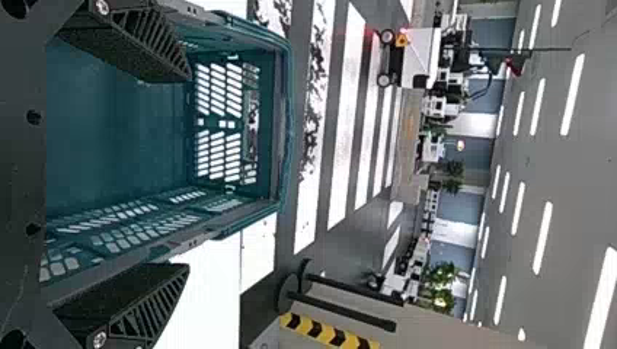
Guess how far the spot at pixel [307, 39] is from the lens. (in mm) 2296 millimeters
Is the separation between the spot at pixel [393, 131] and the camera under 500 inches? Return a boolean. true
